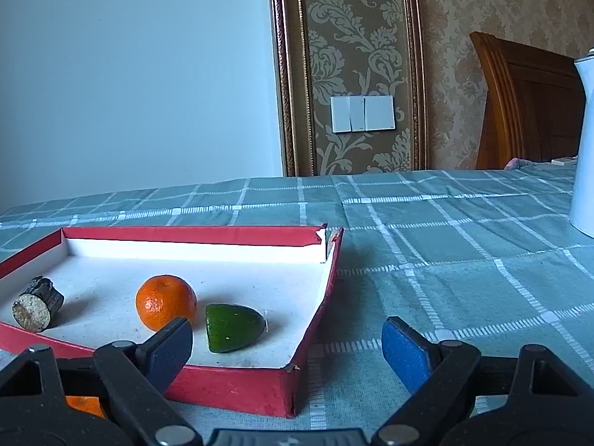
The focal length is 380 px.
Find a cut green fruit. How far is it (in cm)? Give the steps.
Location: (233, 325)
Edge pixels: (236, 305), (236, 350)
Apparent size = 350 − 305 = 45 px
Physical size ≈ 2.9 cm
Distance from the camera = focal length × physical size ÷ apparent size = 380 × 2.9 ÷ 45 = 24.5 cm
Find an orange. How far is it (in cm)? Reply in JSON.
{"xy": [165, 298], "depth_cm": 24.9}
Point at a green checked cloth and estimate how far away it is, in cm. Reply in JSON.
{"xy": [476, 256], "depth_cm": 34.3}
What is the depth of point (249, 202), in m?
0.569
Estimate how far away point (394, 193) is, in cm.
56.0
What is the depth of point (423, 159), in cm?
101.0
